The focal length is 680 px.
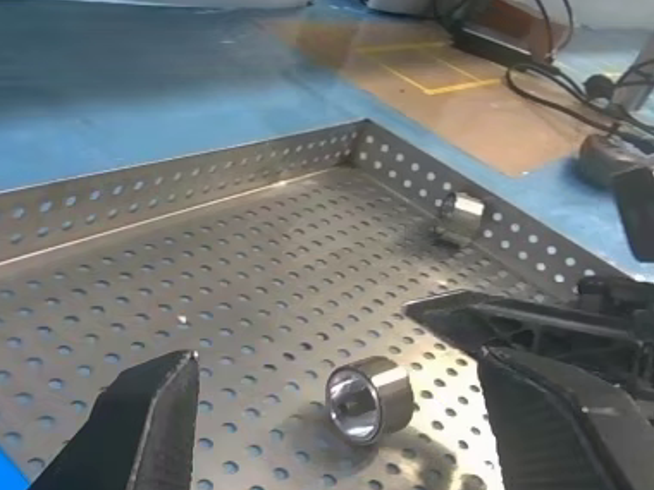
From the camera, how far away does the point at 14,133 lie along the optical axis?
0.414m

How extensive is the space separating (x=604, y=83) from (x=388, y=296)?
2.544 ft

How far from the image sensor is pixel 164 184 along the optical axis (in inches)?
15.08

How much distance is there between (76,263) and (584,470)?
0.970 ft

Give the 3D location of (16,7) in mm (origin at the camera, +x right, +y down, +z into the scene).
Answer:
(-274, -210, 594)

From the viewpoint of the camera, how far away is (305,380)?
314mm

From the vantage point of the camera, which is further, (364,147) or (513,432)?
(364,147)

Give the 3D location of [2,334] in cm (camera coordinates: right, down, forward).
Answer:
(-13.6, 3.7, 27.1)

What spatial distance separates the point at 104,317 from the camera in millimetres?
302

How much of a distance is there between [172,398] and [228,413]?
199 mm

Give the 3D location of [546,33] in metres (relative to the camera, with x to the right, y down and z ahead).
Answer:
(0.334, -0.322, 1.099)

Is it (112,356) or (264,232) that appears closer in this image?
(112,356)

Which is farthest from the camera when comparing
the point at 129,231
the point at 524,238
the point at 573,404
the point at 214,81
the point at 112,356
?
the point at 214,81

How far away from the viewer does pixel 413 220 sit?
507 millimetres

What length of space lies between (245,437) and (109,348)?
0.237ft

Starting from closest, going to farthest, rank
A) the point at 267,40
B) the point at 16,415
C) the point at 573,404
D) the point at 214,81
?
the point at 573,404
the point at 16,415
the point at 214,81
the point at 267,40

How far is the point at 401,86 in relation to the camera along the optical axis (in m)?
0.794

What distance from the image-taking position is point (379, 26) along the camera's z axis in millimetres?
999

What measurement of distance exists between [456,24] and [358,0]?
15.4 centimetres

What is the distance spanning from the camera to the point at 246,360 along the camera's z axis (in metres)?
0.312

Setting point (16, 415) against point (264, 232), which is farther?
point (264, 232)

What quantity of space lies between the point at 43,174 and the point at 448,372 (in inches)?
10.03

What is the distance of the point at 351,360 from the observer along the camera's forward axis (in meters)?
0.340
